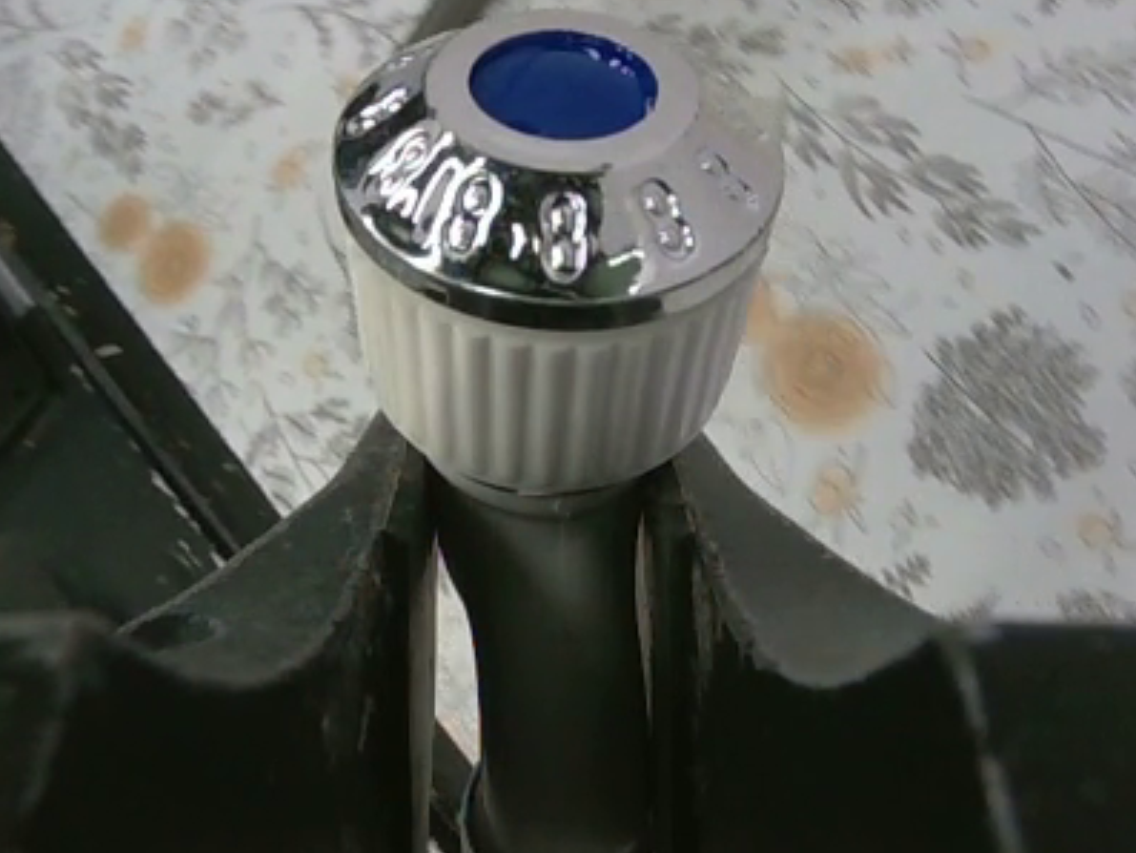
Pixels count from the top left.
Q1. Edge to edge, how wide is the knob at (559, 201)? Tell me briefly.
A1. I'd say 34 millimeters.

